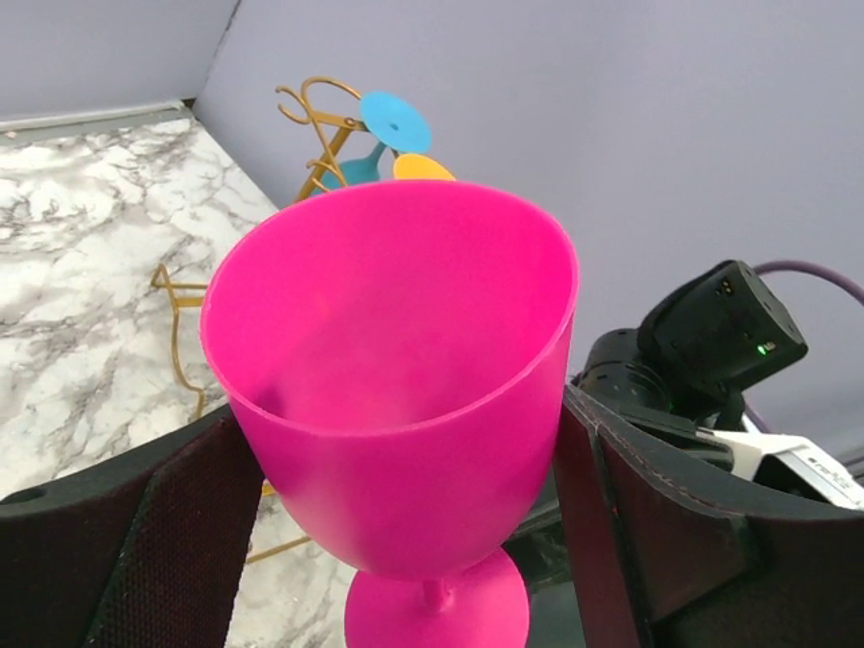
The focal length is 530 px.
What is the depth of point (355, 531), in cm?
10.9
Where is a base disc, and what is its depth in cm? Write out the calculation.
Position in the image: (388, 614)
Edge pixels: (347, 598), (527, 598)
Size in the image = 527 - 347 = 180 px
Physical size ≈ 7.3 cm
Distance = focal length * physical size / size in the image = 530 * 7.3 / 180 = 21.5 cm
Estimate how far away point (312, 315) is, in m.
0.150
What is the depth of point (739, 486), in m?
0.077
